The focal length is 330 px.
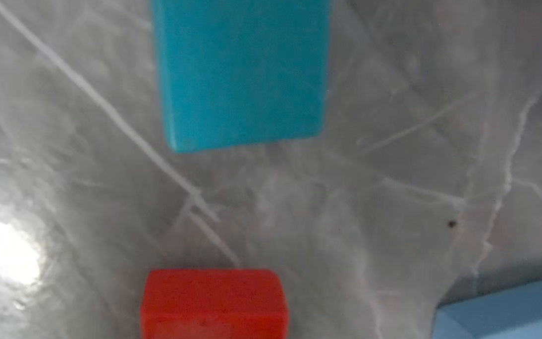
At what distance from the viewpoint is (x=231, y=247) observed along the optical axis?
0.081 m

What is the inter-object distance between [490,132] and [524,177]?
21 millimetres

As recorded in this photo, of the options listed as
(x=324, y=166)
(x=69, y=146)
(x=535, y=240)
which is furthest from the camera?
(x=535, y=240)

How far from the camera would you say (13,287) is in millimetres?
65

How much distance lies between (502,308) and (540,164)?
0.041m

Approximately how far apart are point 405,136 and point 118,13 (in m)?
0.070

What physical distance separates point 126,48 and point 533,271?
13.9 cm

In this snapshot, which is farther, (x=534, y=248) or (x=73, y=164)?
(x=534, y=248)

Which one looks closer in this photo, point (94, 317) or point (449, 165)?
point (94, 317)

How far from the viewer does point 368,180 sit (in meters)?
0.090

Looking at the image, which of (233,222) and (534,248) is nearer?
(233,222)

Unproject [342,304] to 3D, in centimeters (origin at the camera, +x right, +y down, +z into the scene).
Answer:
(2.0, 3.7, 9.9)

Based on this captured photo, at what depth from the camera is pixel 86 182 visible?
0.066 meters

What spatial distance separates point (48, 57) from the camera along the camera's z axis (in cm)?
5.9

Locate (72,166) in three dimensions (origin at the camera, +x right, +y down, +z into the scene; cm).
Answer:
(-4.2, -0.1, 6.5)

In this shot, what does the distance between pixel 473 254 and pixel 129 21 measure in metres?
0.112

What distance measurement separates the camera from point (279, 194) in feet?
0.271

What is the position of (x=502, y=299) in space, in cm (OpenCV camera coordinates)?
(7.2, 3.9, 11.4)

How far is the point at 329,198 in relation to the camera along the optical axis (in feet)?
0.288

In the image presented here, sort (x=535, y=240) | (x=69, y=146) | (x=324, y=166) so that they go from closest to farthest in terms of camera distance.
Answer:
(x=69, y=146), (x=324, y=166), (x=535, y=240)

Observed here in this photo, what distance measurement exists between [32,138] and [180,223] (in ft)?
0.114

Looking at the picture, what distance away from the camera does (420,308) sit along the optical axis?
11.0 centimetres

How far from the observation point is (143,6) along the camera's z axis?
6.3 cm
